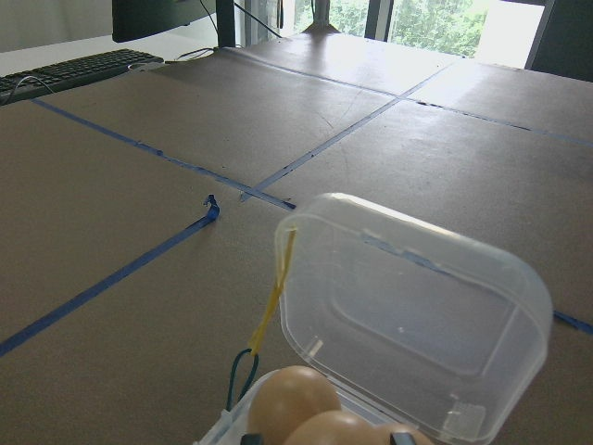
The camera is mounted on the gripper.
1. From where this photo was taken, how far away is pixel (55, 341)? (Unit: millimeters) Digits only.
269
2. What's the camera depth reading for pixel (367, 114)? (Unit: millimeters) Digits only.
652
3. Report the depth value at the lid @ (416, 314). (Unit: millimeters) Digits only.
237
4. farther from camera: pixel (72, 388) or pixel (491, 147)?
pixel (491, 147)
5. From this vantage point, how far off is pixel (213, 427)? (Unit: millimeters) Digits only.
221
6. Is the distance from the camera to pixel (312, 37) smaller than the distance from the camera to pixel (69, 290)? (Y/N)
N
